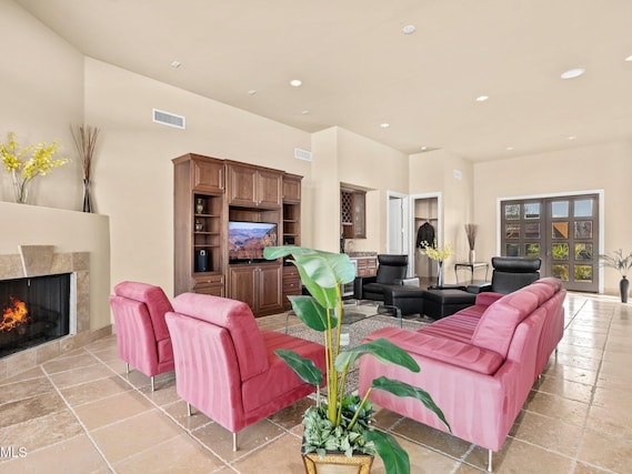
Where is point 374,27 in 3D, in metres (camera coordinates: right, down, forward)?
(0.62, -2.23, 3.56)

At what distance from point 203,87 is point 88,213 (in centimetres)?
245

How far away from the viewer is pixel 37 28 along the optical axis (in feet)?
11.3

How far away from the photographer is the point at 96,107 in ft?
13.6

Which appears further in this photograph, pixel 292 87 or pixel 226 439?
pixel 292 87

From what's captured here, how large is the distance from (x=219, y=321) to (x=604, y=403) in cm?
294

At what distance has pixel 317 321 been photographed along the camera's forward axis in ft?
4.83

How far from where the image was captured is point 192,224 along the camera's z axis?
15.3 ft

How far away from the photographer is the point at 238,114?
572 centimetres

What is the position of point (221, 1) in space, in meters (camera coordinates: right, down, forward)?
(-0.91, -2.25, 3.13)

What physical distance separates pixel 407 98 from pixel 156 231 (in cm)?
439

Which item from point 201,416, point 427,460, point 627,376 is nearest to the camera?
point 427,460

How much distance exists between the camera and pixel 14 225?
3.00m

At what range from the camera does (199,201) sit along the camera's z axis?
16.4 feet

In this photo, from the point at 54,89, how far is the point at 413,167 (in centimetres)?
759

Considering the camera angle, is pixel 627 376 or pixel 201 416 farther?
pixel 627 376

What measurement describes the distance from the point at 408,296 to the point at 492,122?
3.86 meters

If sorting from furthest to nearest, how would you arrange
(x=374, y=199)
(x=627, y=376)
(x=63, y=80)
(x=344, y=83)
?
1. (x=374, y=199)
2. (x=344, y=83)
3. (x=63, y=80)
4. (x=627, y=376)

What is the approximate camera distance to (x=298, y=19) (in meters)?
3.41

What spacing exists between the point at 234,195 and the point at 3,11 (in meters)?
3.07

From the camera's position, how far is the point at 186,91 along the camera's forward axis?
501 cm

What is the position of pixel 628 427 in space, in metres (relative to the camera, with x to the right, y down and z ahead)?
(2.04, 1.26, 2.27)

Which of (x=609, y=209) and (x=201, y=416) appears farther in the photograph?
(x=609, y=209)
